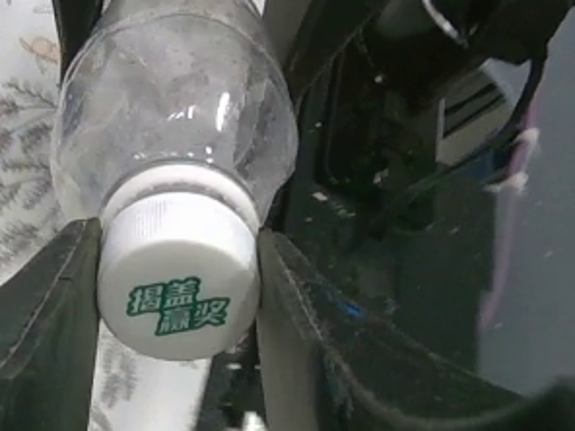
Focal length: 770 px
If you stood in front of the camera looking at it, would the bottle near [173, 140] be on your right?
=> Yes.
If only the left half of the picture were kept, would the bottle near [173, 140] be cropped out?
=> No.
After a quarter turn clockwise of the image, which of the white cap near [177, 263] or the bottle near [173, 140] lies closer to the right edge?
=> The bottle.
